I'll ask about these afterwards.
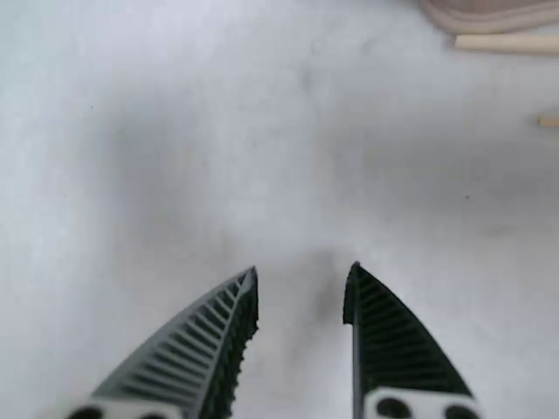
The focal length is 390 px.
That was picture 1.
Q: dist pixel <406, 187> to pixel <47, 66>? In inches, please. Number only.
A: 8.5
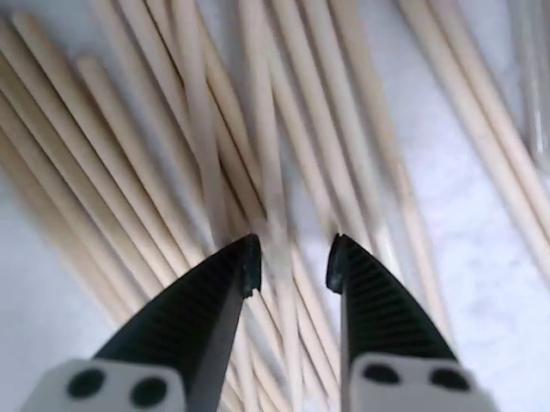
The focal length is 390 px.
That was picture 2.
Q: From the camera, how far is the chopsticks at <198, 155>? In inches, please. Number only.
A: 4.8
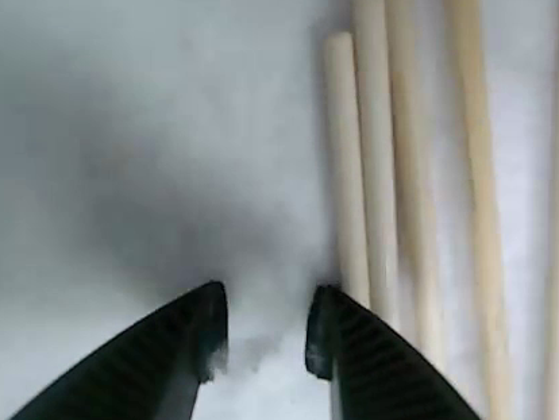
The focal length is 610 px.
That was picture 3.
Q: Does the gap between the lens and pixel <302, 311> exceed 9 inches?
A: Nope.
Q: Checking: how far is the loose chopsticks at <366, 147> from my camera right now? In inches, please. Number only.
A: 5.4
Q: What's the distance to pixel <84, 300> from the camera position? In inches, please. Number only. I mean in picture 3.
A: 5.8
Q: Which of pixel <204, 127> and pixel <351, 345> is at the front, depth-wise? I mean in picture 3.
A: pixel <351, 345>
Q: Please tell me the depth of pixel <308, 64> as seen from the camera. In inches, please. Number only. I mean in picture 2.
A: 4.4
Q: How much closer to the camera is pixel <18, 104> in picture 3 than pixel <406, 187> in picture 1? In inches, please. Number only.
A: 1.2
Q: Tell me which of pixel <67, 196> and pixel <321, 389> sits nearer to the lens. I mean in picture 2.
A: pixel <67, 196>
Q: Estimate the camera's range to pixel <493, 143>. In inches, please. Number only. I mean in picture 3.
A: 5.7
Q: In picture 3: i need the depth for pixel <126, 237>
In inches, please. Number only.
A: 5.6
